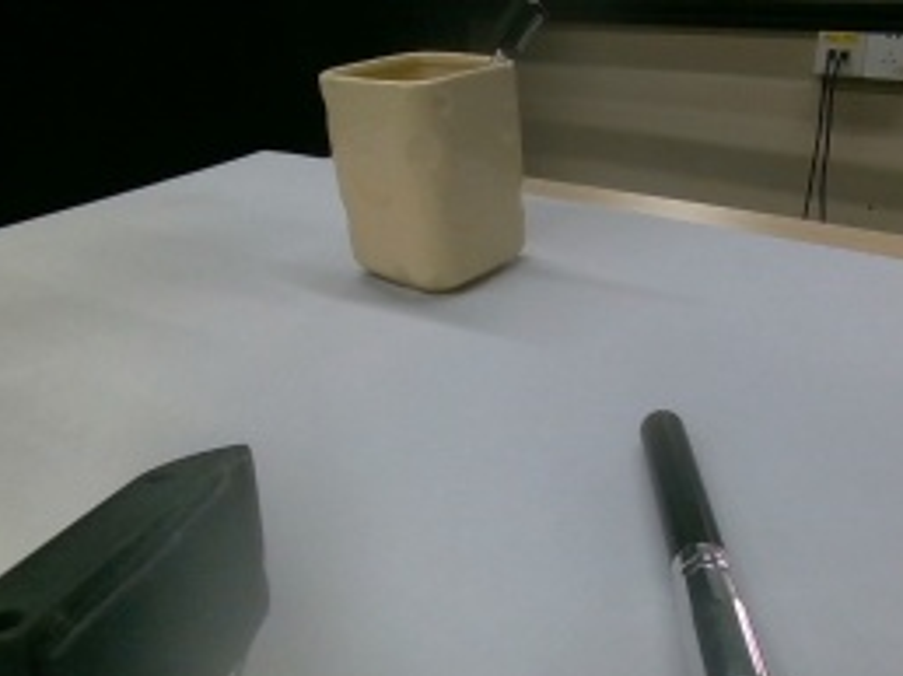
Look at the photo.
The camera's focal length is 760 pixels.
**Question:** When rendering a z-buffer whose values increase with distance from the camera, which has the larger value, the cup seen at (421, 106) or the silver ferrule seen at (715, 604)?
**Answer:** The cup.

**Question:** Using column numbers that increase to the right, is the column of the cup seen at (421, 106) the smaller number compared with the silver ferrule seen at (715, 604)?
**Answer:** Yes.

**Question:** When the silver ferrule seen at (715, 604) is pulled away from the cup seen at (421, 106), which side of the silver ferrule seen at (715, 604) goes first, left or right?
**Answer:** Right.

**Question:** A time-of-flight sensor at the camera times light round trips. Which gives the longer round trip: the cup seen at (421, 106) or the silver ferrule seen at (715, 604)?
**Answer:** The cup.

